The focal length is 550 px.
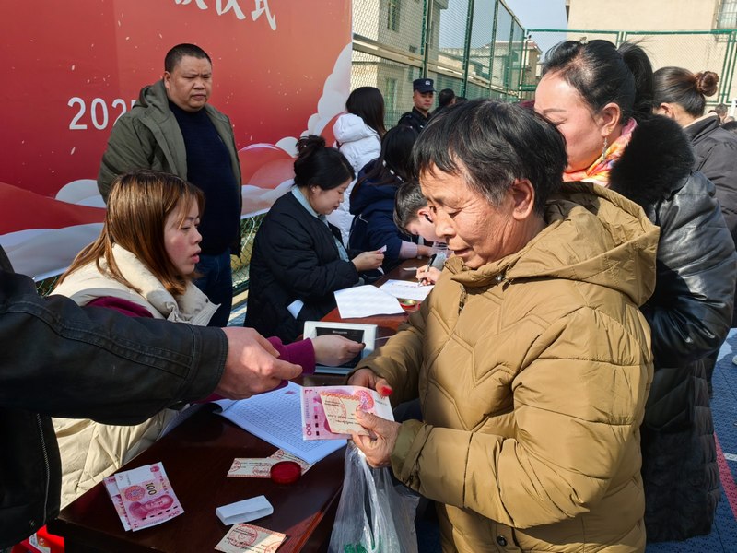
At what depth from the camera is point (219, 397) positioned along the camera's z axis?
5.19 feet

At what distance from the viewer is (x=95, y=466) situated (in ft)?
4.74

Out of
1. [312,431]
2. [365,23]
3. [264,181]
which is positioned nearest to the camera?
[312,431]

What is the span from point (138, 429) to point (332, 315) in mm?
1059

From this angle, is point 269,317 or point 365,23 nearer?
point 269,317

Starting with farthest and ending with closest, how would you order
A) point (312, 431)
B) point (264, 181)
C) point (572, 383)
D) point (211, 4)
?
point (264, 181) > point (211, 4) > point (312, 431) > point (572, 383)

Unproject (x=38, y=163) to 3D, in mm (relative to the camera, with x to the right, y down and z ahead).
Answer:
(-1515, -518, 2516)

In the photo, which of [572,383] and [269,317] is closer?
[572,383]

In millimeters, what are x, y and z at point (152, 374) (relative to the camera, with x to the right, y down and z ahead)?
(-422, 192, 1071)

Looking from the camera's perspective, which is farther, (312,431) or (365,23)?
(365,23)

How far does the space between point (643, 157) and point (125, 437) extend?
5.22 feet

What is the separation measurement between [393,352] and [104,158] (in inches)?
82.2

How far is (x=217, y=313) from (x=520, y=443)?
2846mm

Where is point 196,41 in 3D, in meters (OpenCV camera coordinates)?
(-1.08, -1.48, 3.45)

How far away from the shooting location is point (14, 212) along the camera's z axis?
2439mm

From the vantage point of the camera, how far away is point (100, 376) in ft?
3.33

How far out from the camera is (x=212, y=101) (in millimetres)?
3729

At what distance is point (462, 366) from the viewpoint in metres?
1.18

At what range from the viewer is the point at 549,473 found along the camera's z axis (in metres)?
0.99

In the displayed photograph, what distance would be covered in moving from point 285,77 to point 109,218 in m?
2.98

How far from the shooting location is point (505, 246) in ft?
3.92

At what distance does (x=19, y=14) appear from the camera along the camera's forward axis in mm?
2301

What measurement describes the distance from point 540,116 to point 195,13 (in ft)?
9.71
